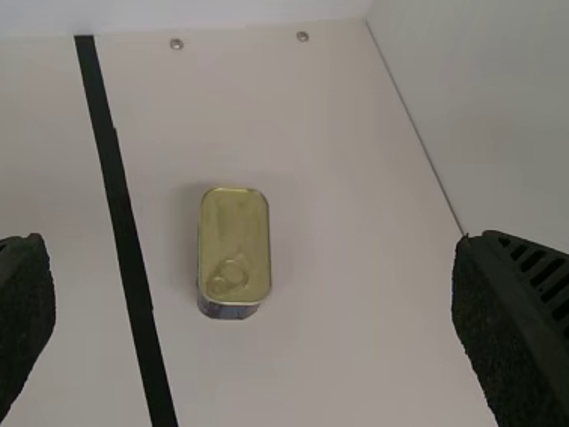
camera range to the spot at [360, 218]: 560 mm
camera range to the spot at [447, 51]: 560 mm
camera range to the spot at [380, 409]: 477 mm
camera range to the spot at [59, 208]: 497 mm
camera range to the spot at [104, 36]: 592 mm
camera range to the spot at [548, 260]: 98 mm
